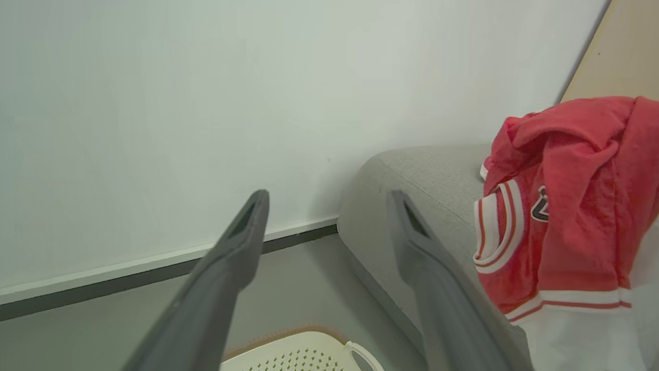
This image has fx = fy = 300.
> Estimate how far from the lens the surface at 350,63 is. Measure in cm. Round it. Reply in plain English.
The z-distance from the camera to the surface at 350,63 is 64 cm.
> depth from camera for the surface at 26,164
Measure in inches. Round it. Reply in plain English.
The depth of the surface at 26,164 is 16 in.
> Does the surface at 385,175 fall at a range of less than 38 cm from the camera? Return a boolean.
False
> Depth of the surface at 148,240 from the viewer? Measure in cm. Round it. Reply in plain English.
The camera sees the surface at 148,240 at a depth of 56 cm.
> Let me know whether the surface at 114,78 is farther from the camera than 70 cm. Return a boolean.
False
